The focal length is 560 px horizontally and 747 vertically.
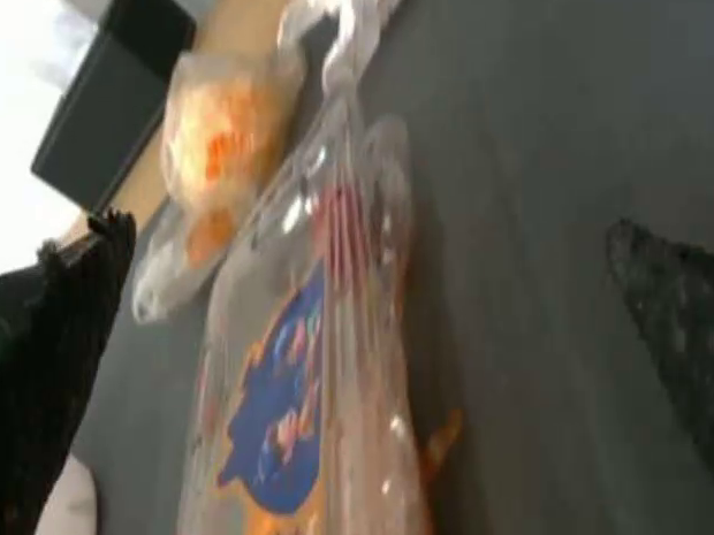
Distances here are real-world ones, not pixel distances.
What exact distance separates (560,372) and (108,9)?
1.998 feet

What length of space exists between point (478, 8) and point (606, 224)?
10.9cm

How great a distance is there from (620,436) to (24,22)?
0.683 meters

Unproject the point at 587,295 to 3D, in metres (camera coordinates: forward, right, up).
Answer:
(0.155, 0.062, -0.005)

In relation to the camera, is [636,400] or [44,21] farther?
[44,21]

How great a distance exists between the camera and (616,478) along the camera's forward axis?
0.134 m

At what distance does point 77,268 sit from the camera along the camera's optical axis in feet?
0.322

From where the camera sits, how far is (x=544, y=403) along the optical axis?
6.05 inches

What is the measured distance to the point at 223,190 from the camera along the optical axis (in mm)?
315

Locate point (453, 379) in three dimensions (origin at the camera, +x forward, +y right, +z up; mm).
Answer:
(177, 30, -26)

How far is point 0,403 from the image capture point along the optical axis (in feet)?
0.249

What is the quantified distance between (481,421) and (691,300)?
75 mm

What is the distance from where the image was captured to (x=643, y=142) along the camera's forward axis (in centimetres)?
15.9

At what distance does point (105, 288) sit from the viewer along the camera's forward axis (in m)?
0.107

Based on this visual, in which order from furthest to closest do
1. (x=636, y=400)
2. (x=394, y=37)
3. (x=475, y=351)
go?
1. (x=394, y=37)
2. (x=475, y=351)
3. (x=636, y=400)

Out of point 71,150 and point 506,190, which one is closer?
point 506,190

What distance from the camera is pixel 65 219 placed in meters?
0.864

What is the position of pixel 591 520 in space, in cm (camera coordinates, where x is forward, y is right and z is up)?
(13.5, 5.4, -4.4)

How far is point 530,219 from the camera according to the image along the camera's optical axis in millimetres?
178

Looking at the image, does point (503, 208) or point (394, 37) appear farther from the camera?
point (394, 37)

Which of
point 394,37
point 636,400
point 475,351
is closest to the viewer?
point 636,400

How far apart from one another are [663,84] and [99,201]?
0.688m

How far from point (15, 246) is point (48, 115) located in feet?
0.778
